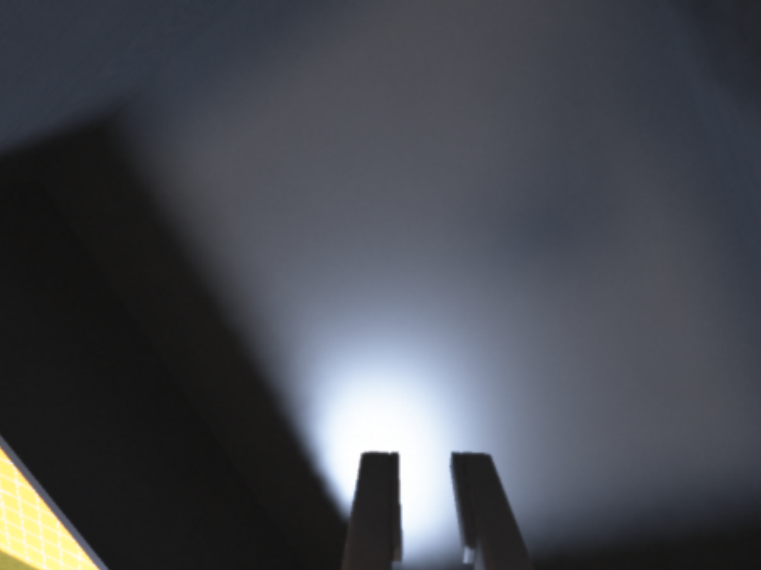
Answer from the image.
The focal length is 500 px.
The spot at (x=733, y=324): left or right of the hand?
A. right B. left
A

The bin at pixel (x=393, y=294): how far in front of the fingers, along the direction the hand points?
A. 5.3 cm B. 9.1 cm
B

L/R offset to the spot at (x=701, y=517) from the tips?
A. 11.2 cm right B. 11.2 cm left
A

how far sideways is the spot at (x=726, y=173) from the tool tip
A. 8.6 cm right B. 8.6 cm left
A

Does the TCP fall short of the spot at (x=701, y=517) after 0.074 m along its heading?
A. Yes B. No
B

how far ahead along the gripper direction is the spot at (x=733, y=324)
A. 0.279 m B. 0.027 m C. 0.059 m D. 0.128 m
C

